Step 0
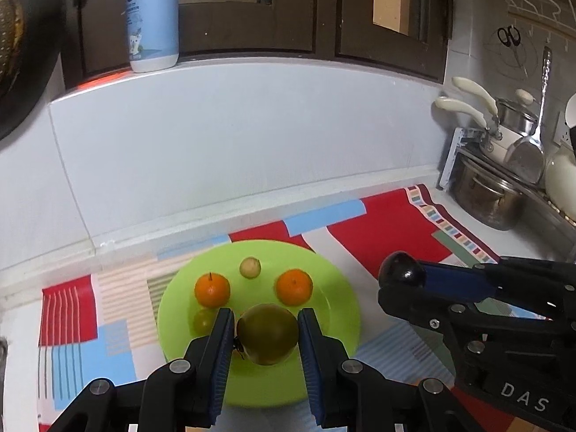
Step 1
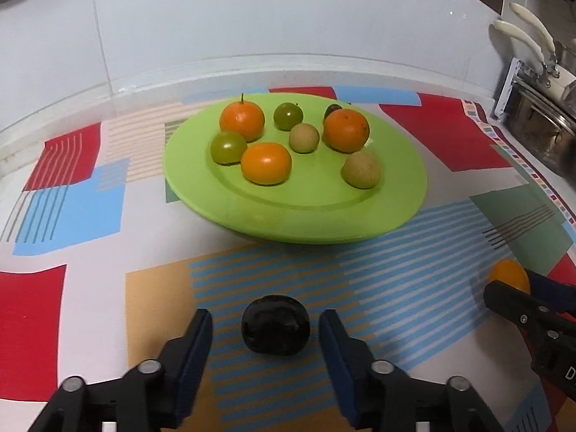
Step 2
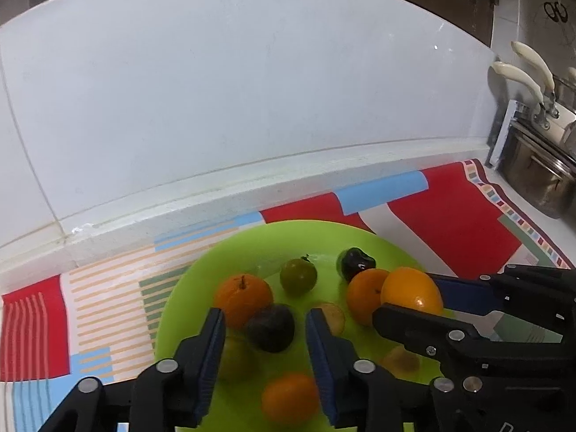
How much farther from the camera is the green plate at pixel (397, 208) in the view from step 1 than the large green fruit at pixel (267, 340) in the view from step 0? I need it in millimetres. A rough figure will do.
59 mm

